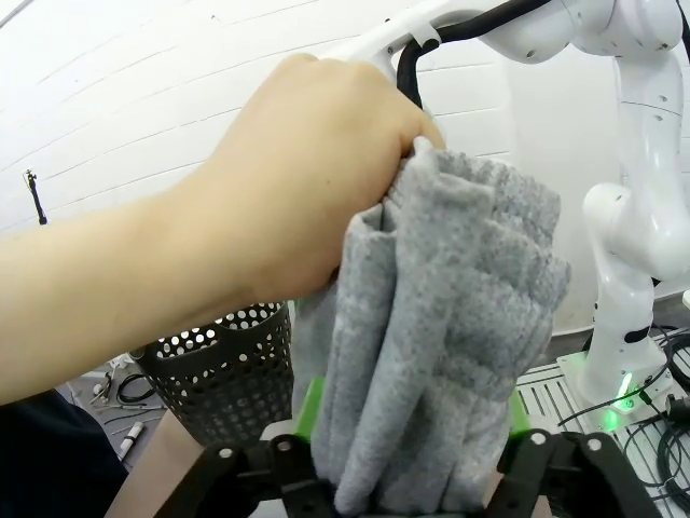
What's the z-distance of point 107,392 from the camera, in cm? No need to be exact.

approx. 195 cm

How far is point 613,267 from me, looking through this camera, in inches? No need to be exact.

approx. 21 in

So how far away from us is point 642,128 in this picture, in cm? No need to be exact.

approx. 40 cm

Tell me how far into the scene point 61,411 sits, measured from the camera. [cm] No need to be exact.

approx. 45 cm

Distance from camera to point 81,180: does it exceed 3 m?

no

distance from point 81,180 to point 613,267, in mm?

approx. 2271 mm

